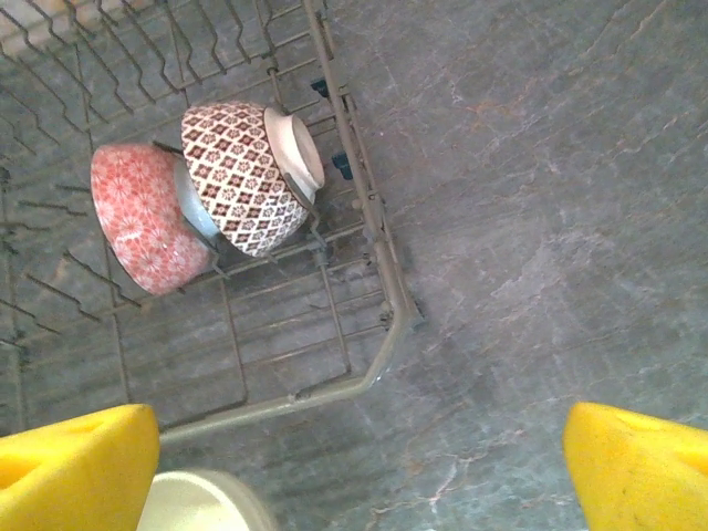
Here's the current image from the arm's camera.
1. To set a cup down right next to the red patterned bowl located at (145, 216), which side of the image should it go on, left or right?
Left
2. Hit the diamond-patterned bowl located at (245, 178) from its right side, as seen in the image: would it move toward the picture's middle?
No
